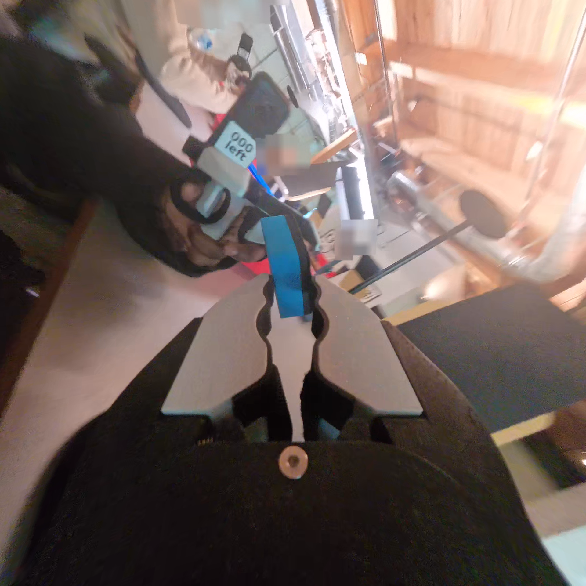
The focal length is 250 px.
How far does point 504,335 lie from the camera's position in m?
0.593

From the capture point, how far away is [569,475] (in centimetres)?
398.4

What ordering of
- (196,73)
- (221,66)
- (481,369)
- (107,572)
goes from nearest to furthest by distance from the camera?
(107,572), (481,369), (196,73), (221,66)

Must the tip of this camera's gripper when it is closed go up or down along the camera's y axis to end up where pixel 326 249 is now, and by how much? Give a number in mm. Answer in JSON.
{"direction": "up", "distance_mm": 617}

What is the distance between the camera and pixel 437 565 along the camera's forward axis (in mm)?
38

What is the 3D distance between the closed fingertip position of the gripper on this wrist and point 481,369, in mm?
624

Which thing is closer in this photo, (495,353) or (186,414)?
(186,414)

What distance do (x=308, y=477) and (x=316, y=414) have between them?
0.339 m

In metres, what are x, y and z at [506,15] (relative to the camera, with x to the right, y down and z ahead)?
(2.005, -2.604, 2.309)

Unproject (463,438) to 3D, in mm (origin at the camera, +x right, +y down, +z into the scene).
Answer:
(40, 34, 58)

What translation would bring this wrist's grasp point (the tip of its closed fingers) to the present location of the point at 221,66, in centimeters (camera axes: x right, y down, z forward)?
(-24.4, -75.9, 69.0)

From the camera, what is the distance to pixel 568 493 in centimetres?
353.6

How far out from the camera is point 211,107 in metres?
0.831

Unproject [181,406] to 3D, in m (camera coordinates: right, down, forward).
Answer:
(-0.029, 0.030, 0.064)

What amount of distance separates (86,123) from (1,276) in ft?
0.452

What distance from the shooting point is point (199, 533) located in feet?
0.134

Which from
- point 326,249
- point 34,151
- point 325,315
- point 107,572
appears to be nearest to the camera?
point 107,572

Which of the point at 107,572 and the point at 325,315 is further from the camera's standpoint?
the point at 325,315

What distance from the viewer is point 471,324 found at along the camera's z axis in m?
0.627

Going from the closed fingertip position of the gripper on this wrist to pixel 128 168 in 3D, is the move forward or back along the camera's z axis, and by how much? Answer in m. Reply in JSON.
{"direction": "forward", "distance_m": 0.079}

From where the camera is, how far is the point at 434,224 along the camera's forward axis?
14.244 feet

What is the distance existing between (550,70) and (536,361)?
3170mm

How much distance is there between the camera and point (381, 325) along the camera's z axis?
0.091 metres

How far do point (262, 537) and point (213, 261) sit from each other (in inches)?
9.47

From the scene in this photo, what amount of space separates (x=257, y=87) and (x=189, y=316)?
0.743 ft

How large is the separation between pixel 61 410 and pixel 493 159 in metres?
4.708

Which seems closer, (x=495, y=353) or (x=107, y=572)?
(x=107, y=572)
